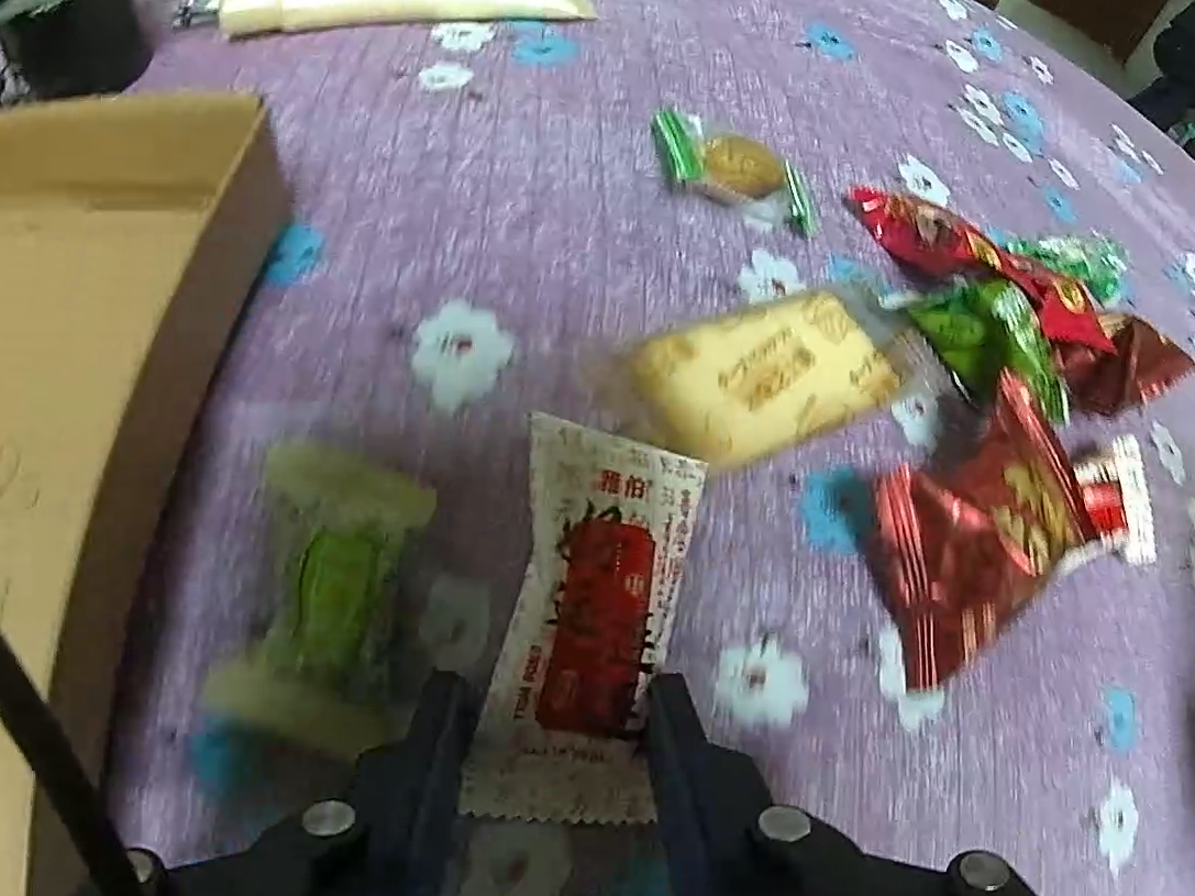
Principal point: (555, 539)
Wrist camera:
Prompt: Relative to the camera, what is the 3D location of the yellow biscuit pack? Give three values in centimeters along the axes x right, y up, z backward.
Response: (4.9, 3.5, -14.8)

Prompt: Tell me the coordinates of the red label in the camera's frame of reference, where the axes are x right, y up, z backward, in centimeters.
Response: (0.8, -1.5, -11.7)

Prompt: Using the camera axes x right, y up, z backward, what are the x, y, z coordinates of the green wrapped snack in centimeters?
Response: (-3.8, -1.2, -11.2)

